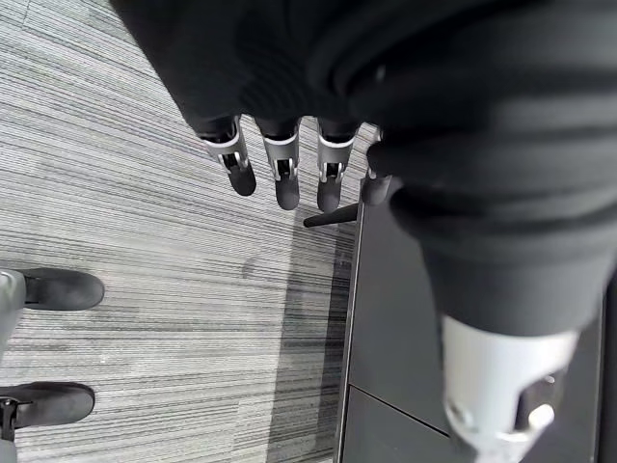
Of the two, the surface at (144, 426) and the surface at (499, 396), which is closest to the camera? Answer: The surface at (499, 396).
Between the surface at (144, 426) and the surface at (241, 253), what's the distance? Use cm. Answer: 35.7 centimetres.
Depth reading at the surface at (286, 428)? Use cm. Answer: 69.7 centimetres.
At what distance from the camera does the surface at (256, 259) appear? Use cm. Answer: 66.1 centimetres.
Say the depth of the surface at (371, 91). Use cm. Answer: 6.0 centimetres.
i need the depth for the surface at (460, 148)
Use cm. Answer: 5.4 centimetres.
